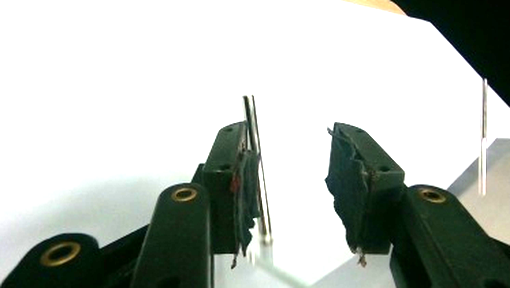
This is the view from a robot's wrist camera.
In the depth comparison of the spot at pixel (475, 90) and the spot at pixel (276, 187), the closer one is the spot at pixel (276, 187).
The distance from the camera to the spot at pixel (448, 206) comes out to 6.5 centimetres.
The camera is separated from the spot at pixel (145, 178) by 14.4 centimetres.
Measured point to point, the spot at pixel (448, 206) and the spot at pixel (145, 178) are 12.4 centimetres apart.
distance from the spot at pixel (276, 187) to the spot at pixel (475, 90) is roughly 44.2 centimetres
